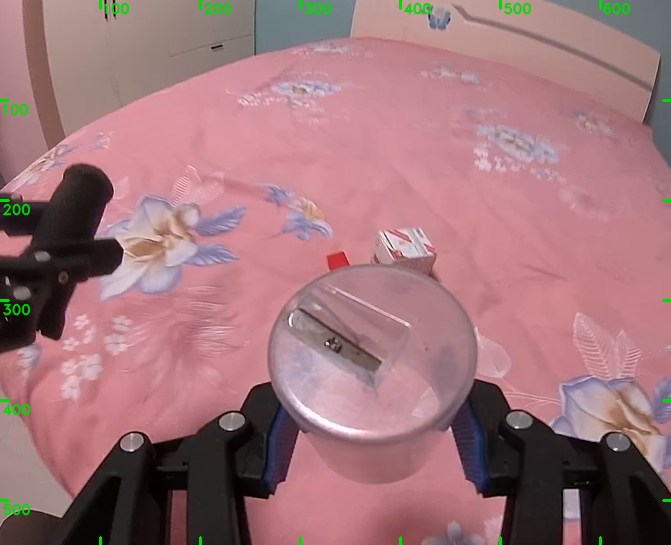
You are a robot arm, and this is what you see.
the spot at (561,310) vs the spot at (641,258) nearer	The spot at (561,310).
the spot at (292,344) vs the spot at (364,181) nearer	The spot at (292,344).
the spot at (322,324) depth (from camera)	0.087m.
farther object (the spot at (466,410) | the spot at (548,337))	The spot at (548,337).
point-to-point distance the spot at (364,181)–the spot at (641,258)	0.507m.
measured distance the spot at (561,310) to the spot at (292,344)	0.386m.
